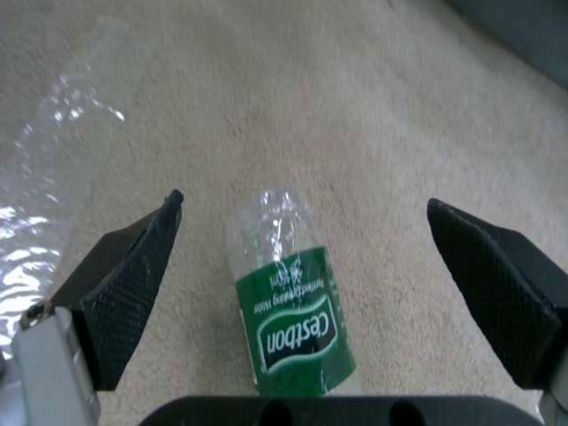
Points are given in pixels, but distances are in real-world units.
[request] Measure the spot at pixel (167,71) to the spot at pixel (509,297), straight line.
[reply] 20.8 centimeters
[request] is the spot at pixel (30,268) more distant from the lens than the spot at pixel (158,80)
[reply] no
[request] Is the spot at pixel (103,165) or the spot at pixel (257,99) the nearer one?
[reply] the spot at pixel (103,165)
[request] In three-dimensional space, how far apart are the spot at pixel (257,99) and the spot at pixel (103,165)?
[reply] 10.9 centimeters
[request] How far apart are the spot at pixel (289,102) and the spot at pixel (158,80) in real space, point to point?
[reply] 9.6 centimeters
